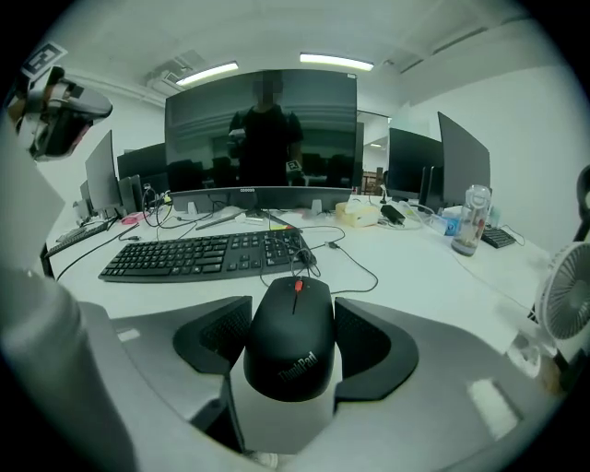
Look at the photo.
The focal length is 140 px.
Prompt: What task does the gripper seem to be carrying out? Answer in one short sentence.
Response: It seems to be grasping a computer mouse at a desk, to pick it up or put it down.

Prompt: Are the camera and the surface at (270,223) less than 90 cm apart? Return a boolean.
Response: True

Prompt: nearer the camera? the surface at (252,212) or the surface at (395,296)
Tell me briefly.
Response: The surface at (395,296).

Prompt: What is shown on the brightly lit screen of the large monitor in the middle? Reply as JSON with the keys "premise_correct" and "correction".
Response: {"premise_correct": false, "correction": "The large monitor's screen is dark and only shows reflections of the room and a person."}

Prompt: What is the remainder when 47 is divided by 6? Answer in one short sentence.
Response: The remainder is 5, since 6 times 7 is 42.

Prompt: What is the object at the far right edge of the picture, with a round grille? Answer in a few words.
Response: A small white fan

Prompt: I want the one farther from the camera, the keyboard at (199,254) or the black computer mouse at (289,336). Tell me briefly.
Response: The keyboard, by depth.

